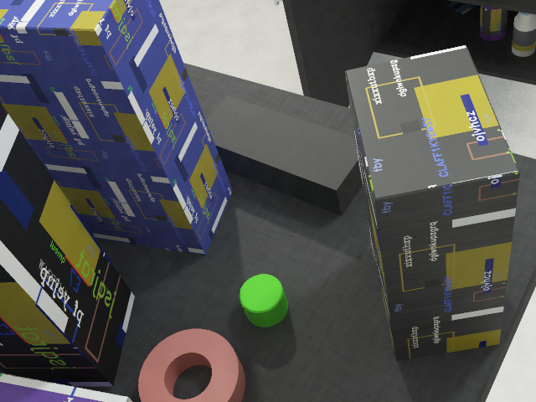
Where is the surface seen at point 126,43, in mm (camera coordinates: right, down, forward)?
(-80, -88, 386)

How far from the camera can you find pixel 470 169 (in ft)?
1.01

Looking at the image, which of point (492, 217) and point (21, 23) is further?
point (21, 23)

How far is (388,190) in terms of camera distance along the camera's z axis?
0.31 m

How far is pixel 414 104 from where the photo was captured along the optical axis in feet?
1.12

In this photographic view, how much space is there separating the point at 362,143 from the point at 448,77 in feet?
0.20

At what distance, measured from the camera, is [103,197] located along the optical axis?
0.50m

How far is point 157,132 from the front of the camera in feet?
1.42

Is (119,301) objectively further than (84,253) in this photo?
Yes

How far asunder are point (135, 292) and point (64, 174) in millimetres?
102

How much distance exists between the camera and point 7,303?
0.39 metres

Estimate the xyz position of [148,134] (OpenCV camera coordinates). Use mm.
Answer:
(-73, -41, 421)

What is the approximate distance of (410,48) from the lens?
1.59 meters

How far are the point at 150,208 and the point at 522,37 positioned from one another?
1.21 m

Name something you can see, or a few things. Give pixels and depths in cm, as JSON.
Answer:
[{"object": "box", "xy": [435, 199], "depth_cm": 31.3}]

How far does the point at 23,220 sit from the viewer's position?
0.37m

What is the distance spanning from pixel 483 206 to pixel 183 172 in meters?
0.22

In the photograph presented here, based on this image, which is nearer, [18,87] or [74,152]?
[18,87]
